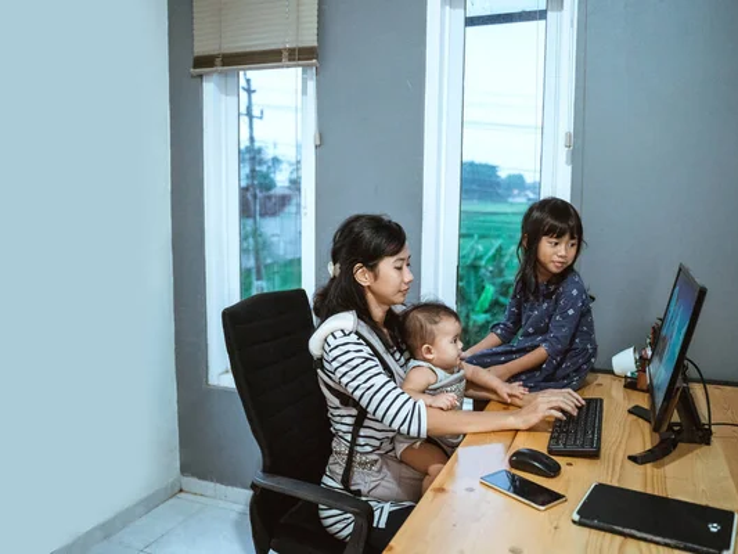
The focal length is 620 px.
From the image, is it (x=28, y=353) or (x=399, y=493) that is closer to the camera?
(x=399, y=493)

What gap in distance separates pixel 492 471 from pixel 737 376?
1.31m

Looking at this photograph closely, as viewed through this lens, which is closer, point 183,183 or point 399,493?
point 399,493

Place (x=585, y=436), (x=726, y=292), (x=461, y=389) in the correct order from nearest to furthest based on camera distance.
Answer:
1. (x=585, y=436)
2. (x=461, y=389)
3. (x=726, y=292)

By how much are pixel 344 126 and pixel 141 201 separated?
951 mm

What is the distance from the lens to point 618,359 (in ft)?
6.97

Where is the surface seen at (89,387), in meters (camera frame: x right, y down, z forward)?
(-1.13, 0.44, 2.52)

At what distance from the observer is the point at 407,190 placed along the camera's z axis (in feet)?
8.35

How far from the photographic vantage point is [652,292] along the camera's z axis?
221 centimetres

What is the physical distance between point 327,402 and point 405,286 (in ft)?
1.27

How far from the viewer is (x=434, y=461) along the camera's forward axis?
1644 millimetres

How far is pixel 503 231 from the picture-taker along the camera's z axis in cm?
257

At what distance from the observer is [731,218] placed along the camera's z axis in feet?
6.95

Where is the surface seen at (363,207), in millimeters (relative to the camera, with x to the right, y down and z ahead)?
(-23, -293, 2619)

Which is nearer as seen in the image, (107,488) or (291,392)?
(291,392)

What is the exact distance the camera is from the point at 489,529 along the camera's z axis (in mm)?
1081

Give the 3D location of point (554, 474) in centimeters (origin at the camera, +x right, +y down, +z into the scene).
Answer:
(38, 41, 129)

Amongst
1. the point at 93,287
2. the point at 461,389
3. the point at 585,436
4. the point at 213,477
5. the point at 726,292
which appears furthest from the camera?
the point at 213,477

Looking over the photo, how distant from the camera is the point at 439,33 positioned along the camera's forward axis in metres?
2.46

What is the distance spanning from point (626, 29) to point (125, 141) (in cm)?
201

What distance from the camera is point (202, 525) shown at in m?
2.72

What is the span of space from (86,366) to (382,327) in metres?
1.41

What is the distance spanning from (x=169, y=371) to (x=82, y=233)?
2.71 feet
